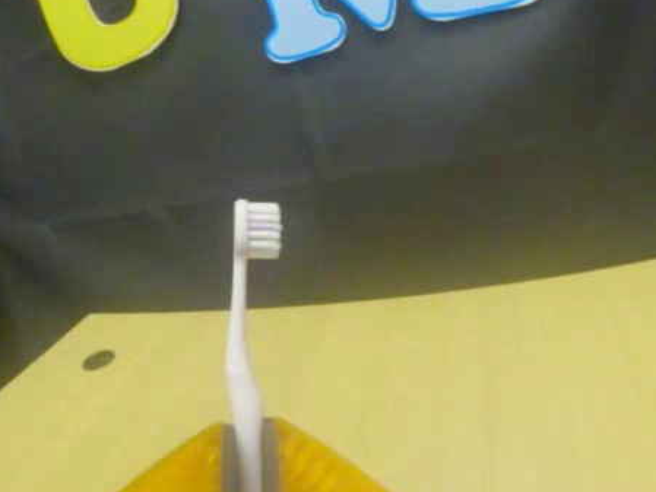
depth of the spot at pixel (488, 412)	351 millimeters.
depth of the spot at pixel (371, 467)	320 millimeters.
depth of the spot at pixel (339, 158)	609 millimeters.
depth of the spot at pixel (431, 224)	599 millimeters.
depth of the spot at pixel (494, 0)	437 millimeters.
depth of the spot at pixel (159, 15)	597 millimeters.
